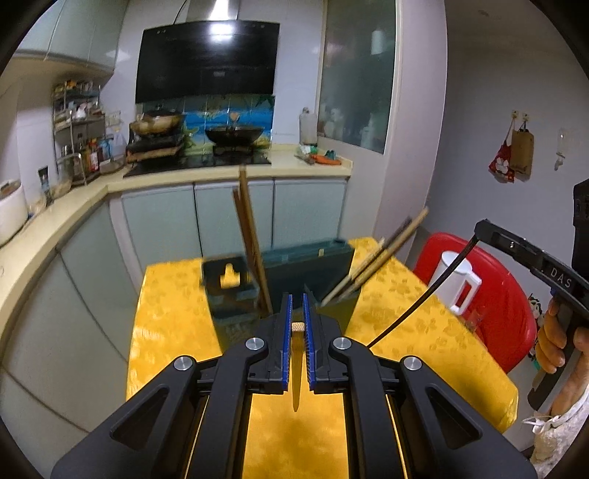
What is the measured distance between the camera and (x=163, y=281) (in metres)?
0.453

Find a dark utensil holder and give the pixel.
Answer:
[236,291]

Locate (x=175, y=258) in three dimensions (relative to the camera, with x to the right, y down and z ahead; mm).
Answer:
(-610, 69, 1054)

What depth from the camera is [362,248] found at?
2.105 ft

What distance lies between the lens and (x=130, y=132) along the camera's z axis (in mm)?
1023

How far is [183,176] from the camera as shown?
0.867 meters

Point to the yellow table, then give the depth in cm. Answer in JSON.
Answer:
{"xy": [173, 313], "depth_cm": 38.4}

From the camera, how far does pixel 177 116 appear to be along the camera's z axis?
36.07 inches

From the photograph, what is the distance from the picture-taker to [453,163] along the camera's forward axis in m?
1.666

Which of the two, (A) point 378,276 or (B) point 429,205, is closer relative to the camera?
(A) point 378,276

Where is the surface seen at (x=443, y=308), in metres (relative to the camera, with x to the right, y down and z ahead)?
(0.352, 0.150, 0.438)

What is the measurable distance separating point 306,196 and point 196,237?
0.574m

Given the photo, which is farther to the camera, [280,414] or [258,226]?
[258,226]

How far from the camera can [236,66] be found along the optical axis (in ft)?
3.236

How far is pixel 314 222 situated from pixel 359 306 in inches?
31.16

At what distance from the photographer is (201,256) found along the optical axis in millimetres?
1097

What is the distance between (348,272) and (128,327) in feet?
3.716

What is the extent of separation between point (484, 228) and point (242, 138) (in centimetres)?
111.2

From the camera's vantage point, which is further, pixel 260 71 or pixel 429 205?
pixel 429 205
